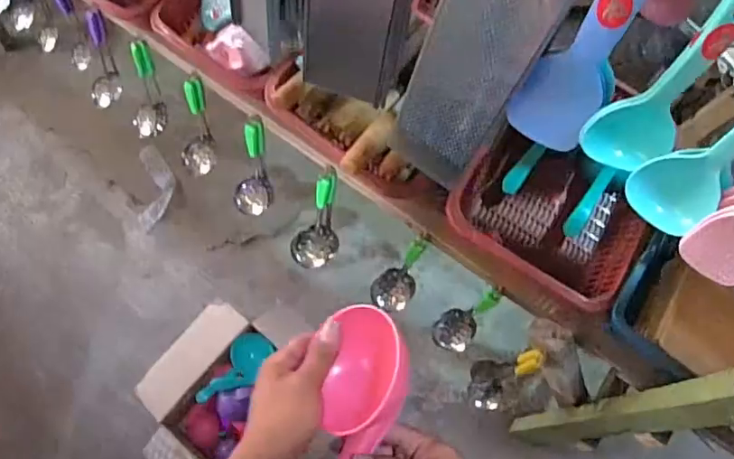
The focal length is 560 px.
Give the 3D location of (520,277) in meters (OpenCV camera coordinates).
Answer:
(0.198, 0.062, 0.702)

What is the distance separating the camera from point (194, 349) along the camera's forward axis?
3.695ft

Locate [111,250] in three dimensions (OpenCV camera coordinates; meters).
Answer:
(-0.656, 0.047, 1.321)

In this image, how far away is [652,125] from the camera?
1.124ft

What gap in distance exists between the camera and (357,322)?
0.415 meters

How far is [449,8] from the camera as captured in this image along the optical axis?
0.358 meters

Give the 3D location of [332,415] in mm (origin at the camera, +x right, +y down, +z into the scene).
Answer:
(-27, 140, 405)

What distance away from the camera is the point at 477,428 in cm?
129.3

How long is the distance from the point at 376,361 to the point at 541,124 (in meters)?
0.223

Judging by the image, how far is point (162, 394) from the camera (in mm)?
1104

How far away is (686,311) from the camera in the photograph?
23.87 inches

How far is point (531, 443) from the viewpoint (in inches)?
50.00

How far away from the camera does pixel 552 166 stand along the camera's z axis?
0.751 metres
